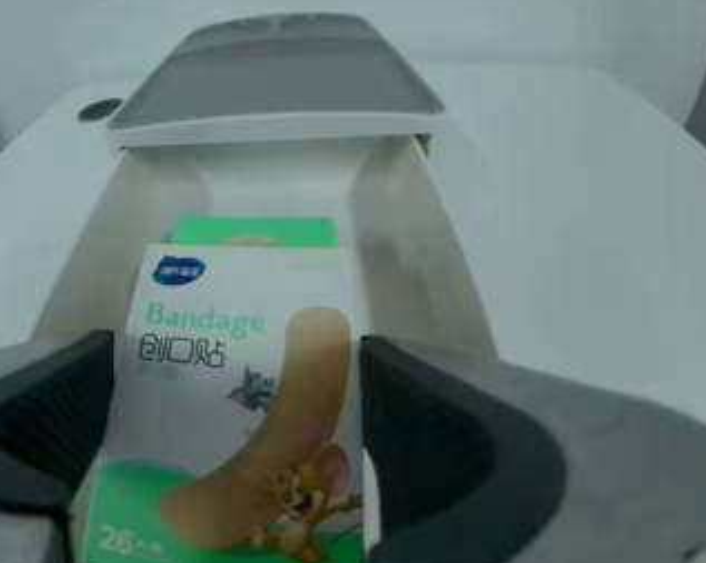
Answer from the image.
Please tell me whether the container at [428, 232] or the bandage box at [232, 354] is farther from the camera.
=> container
Please tell me whether the surface at [350, 105] or the surface at [399, 374] is farther from the camera.
=> surface at [350, 105]
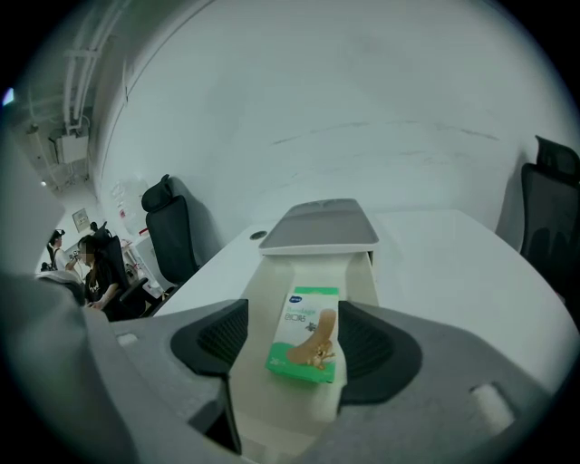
Please tell me whether the small package at [305, 333] or the surface at [351, 136] is farther from the camera.
=> surface at [351, 136]
Please tell me whether the surface at [396, 179] or the surface at [265, 270] is farther from the camera.
=> surface at [396, 179]
